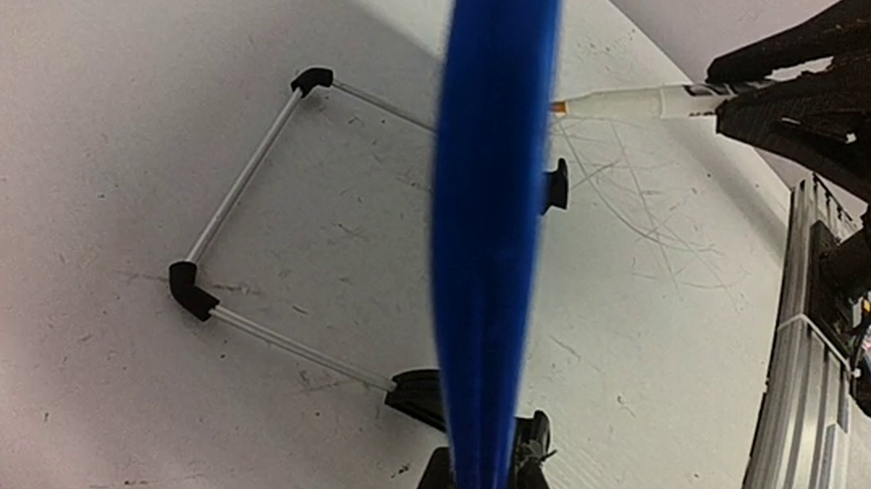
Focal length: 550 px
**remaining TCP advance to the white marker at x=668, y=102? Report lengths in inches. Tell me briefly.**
3.6 in or so.

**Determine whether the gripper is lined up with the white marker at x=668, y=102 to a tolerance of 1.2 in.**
Nope

